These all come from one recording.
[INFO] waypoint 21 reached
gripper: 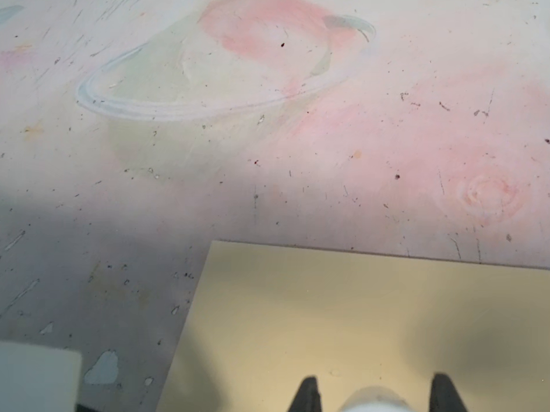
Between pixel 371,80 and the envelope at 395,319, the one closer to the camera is the envelope at 395,319.
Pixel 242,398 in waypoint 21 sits 22.1 centimetres from the camera.
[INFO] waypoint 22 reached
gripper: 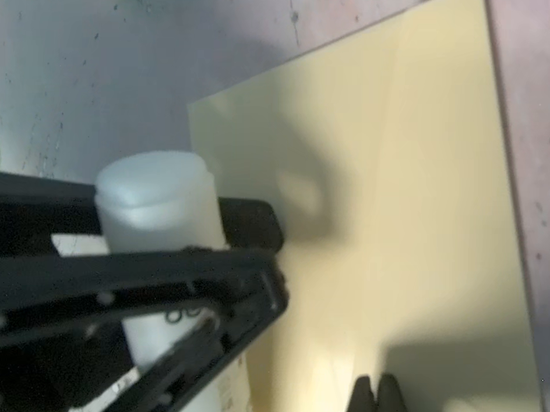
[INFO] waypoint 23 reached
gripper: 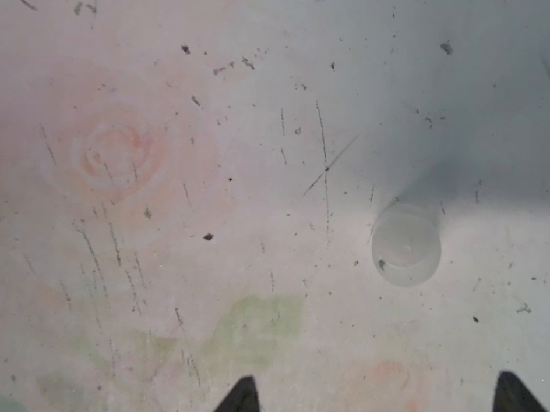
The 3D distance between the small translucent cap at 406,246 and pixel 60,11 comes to 17.1 centimetres.
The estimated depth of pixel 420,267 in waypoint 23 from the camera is 15.7 centimetres.
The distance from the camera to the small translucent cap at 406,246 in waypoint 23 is 15.7 centimetres.
